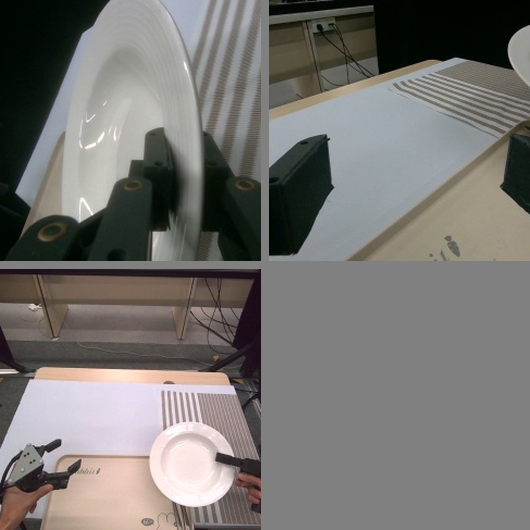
(1) Distance, the spot at pixel (75, 201) to the white deep plate at (132, 109)? (in cm)
Solution: 10.7 cm
(2) I want to know how far the spot at pixel (89, 208) is from the camera. (in cm)
Solution: 21.3 cm
(3) What's the depth of the spot at pixel (206, 202) in this frame? (in cm)
Solution: 7.7 cm
(4) What distance is there between the spot at pixel (18, 45) and the spot at pixel (161, 210)? (in cm)
Solution: 88.1 cm
(5) How far away does the white deep plate at (132, 109) sit from the point where this was shot? (in cm)
Solution: 18.5 cm
